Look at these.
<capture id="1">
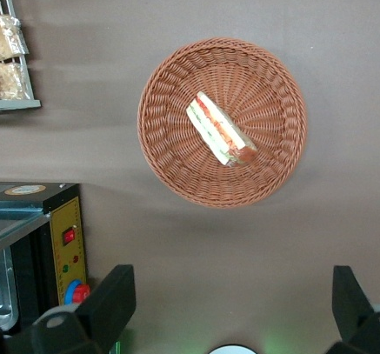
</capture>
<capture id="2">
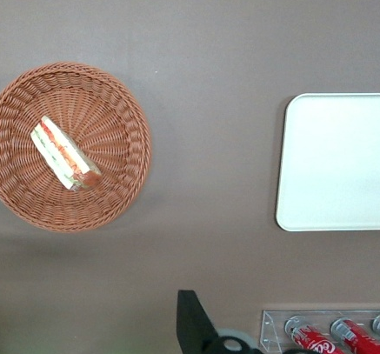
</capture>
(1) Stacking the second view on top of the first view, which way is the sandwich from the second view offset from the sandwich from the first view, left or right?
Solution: Left.
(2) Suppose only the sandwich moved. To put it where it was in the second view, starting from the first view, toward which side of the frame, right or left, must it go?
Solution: Left.
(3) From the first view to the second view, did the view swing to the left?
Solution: No.
